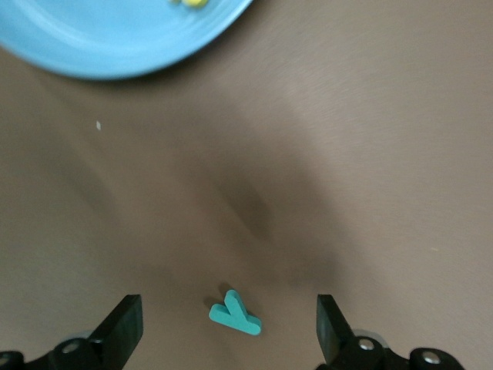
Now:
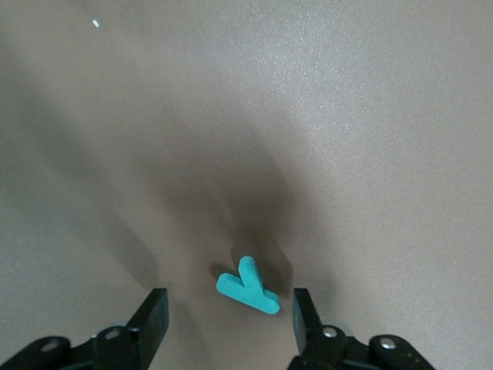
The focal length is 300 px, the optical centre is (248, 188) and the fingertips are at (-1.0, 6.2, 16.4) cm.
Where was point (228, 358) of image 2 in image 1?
out of view
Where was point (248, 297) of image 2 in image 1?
[234, 322]
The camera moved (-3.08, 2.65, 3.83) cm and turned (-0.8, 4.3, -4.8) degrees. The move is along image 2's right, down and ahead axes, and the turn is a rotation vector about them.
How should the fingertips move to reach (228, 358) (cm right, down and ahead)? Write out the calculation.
In image 1: out of view, so can't triangulate
Depth ≈ 17.0 cm
Right of the camera ≈ -1.2 cm
Down from the camera ≈ 9.8 cm
Offset = (right, down, depth) - fingertips = (-1.2, 9.8, 17.0) - (-1.0, 6.2, 16.4) = (-0.2, 3.6, 0.6) cm
Would the fingertips close on that exact spot? no
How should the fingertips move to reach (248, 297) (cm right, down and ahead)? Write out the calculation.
In image 1: (234, 322)
Lens distortion: small
Without the rotation = (234, 322) rotated by (0.8, -4.3, 4.8) degrees = (200, 315)
Disparity in x = 200 - 248 = -48 px
Pixels from centre = 200 - 248 = -48 px
Depth = (focal length × move right - pixels from centre × move ahead) / disparity = (300 × (-3.08) - (-48) × 3.83) / (-48) = (-924 - (-183.84)) / (-48) = -740.16 / (-48) = 15.4 cm
Right of the camera = (x - centre x) × depth / focal length = (248 - 248) × 15.4 / 300 = 0.0 cm
Down from the camera = (y - centre y) × depth / focal length = (297 - 188) × 15.4 / 300 = 5.6 cm
Offset = (right, down, depth) - fingertips = (0.0, 5.6, 15.4) - (-1.0, 6.2, 16.4) = (1.0, -0.6, -1.0) cm
Would the fingertips close on that exact spot? yes
